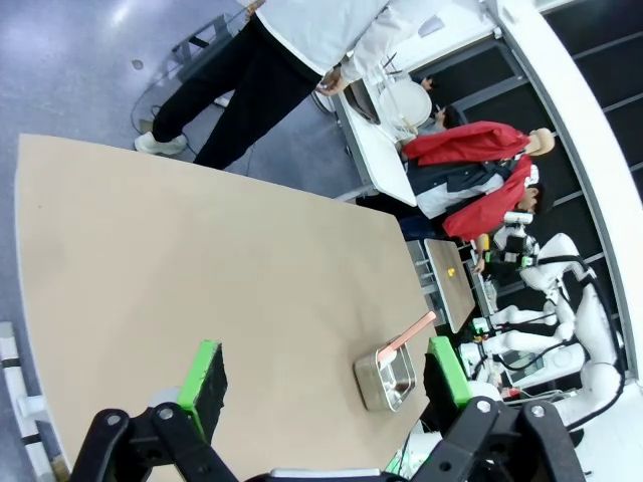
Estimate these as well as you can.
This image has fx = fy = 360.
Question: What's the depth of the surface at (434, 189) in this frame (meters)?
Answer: 1.971 meters

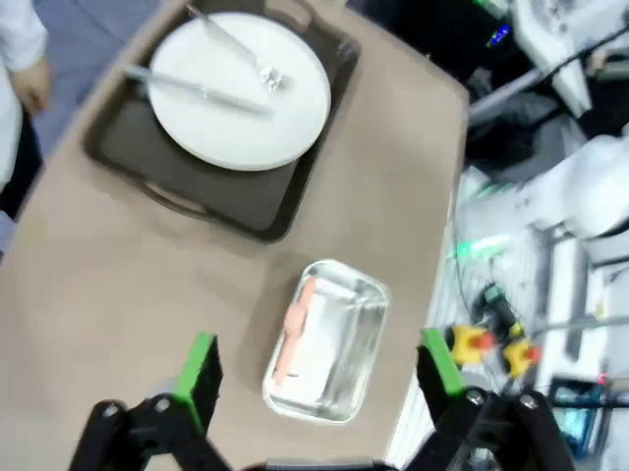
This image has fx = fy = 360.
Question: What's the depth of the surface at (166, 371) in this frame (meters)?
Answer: 0.374 meters

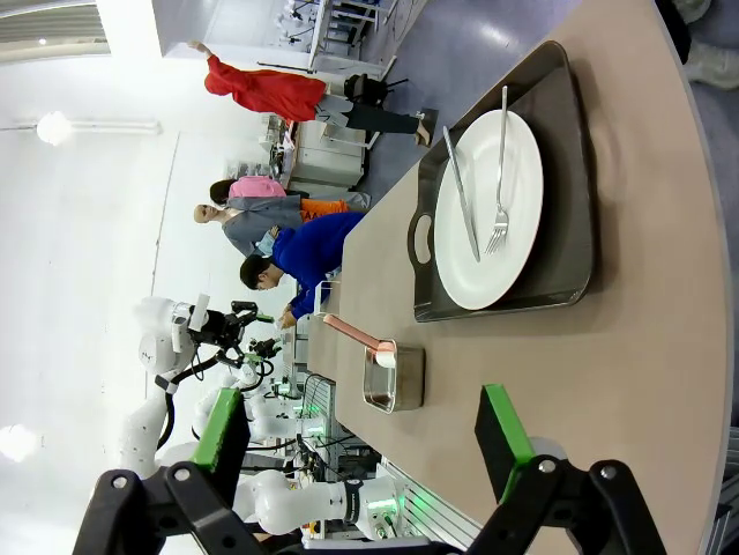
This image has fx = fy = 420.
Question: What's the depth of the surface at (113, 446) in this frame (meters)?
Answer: 4.152 meters

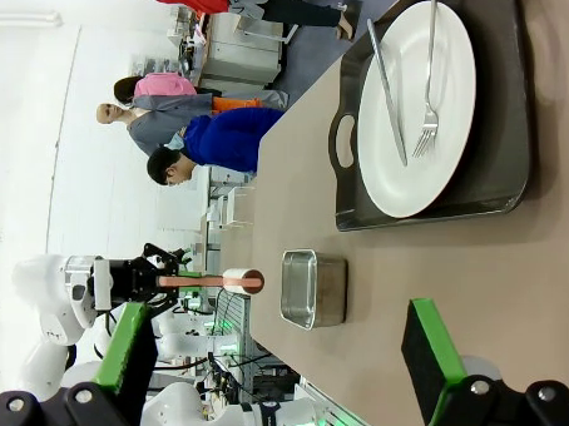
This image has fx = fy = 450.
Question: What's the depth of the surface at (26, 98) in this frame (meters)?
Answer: 4.530 meters

